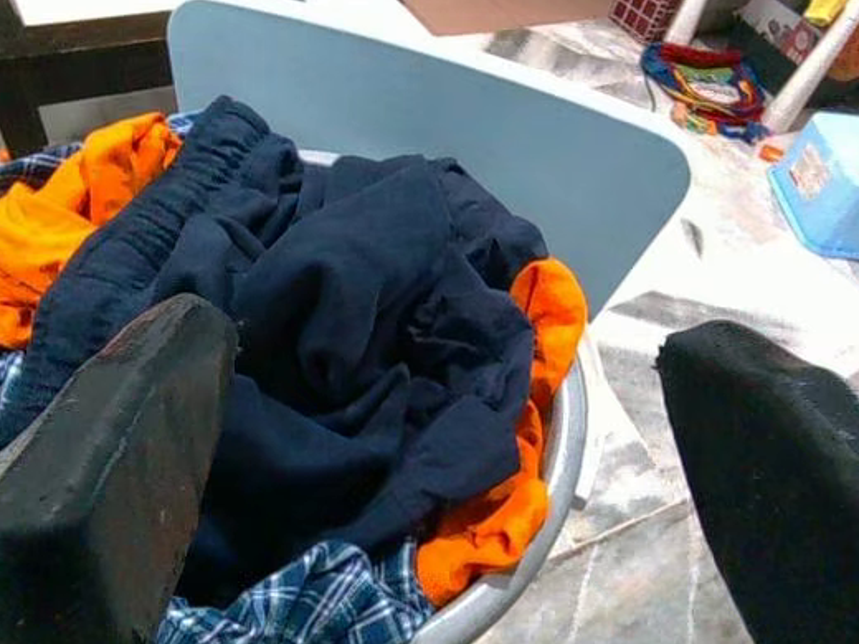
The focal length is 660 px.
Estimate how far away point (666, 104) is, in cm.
169.3
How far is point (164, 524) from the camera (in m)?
0.07
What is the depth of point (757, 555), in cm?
7.7
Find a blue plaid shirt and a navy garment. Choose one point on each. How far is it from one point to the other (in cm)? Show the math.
Blue plaid shirt: pixel (327, 606), depth ≈ 24.9 cm
Navy garment: pixel (360, 274), depth ≈ 28.7 cm
Difference in the image plane ≈ 12.8 cm
Depth difference = 28.7 − 24.9 = 3.8 cm
Total distance = √(difference in the image plane² + depth difference²) = √(12.8² + 3.8²) = 13.4 cm
